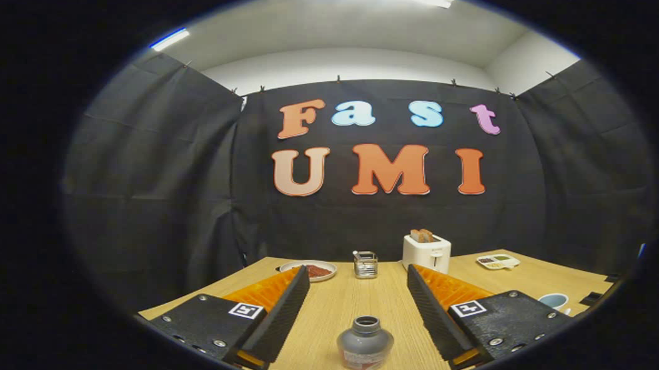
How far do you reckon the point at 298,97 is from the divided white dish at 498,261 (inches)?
A string stretched from the point at 298,97 to the divided white dish at 498,261 would measure 58.5 in.
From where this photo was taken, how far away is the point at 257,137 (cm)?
Measured from the camera, the point at 257,137 is 118.5 cm away.
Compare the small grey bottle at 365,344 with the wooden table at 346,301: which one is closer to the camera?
Out of the small grey bottle at 365,344 and the wooden table at 346,301, closest to the camera is the small grey bottle.
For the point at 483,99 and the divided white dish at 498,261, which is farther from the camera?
From the camera's viewpoint, the farther of the point at 483,99 and the divided white dish at 498,261 is the point at 483,99.
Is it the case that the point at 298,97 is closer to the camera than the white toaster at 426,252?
Nope
